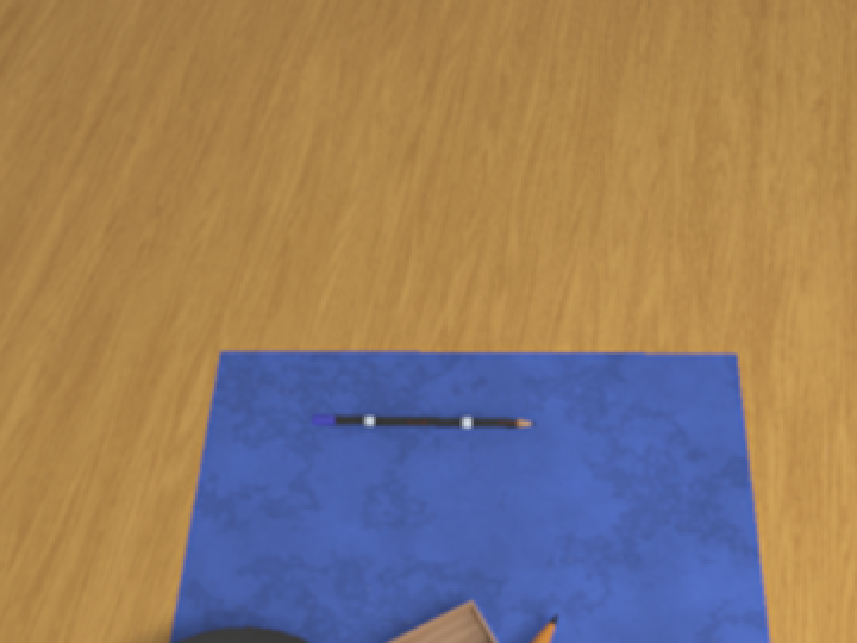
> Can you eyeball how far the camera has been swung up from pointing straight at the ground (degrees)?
37
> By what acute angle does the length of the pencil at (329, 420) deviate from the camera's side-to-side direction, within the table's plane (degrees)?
3
